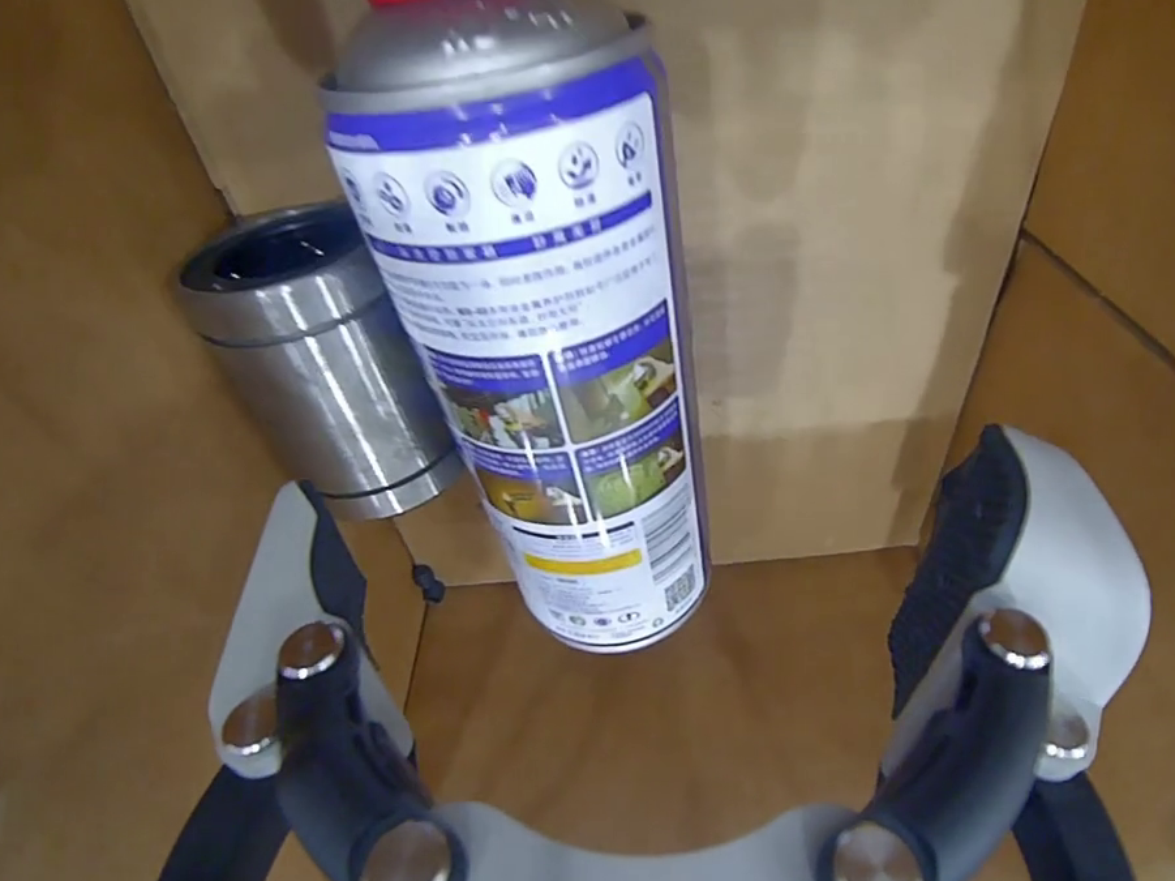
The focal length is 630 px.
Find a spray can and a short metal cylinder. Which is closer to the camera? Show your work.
Spray can: at (515, 303), depth ≈ 10.8 cm
Short metal cylinder: at (314, 363), depth ≈ 13.6 cm
Comparison: 10.8 < 13.6
Answer: spray can
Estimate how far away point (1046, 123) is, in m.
0.157
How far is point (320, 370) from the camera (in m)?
0.137
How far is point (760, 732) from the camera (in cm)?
22.4
